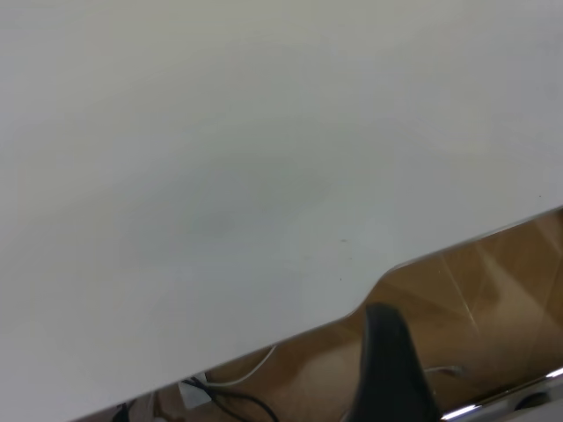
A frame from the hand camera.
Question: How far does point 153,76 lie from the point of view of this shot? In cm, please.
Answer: 48.7 cm

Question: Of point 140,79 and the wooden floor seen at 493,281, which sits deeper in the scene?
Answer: The wooden floor seen at 493,281

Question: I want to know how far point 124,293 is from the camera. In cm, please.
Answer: 43.2 cm

